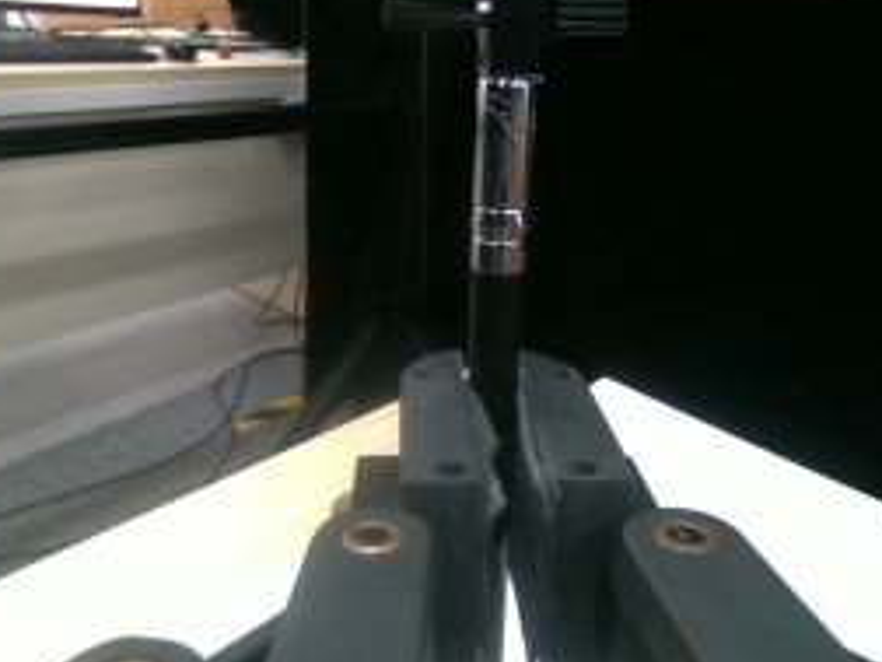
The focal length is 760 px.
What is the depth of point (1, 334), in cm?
134.5
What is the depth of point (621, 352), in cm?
125.0
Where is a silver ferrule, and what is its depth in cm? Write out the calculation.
Location: (509, 92)
Edge pixels: (497, 272), (508, 80)
Size in the image = √((508 - 497)² + (272 - 80)²) = 192 px
Physical size ≈ 2.2 cm
Distance from the camera = focal length × physical size / size in the image = 760 × 2.2 / 192 = 8.7 cm
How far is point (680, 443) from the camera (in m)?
0.55
